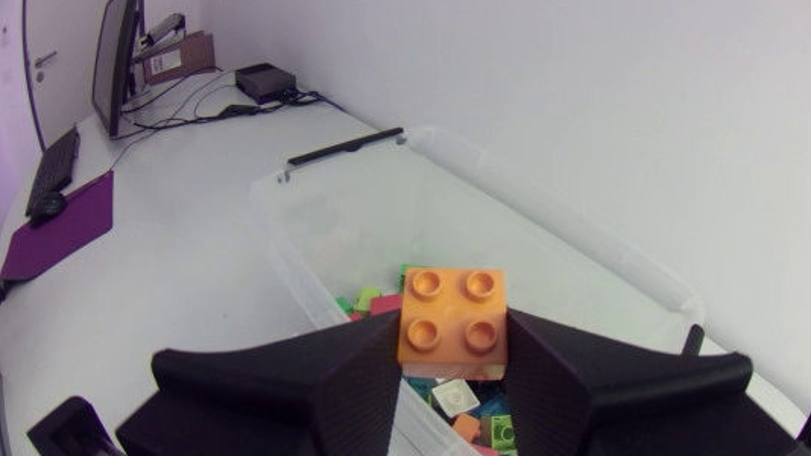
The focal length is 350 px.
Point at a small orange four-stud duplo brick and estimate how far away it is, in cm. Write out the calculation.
Position in the image: (454, 323)
Edge pixels: (452, 268), (452, 379)
Size in pixels = 379 - 268 = 111 px
True size: about 3.3 cm
Distance from the camera = focal length * true size / size in pixels = 350 * 3.3 / 111 = 10.4 cm
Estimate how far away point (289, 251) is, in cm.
16.9
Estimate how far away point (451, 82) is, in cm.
54.0
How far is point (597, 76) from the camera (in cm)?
38.5
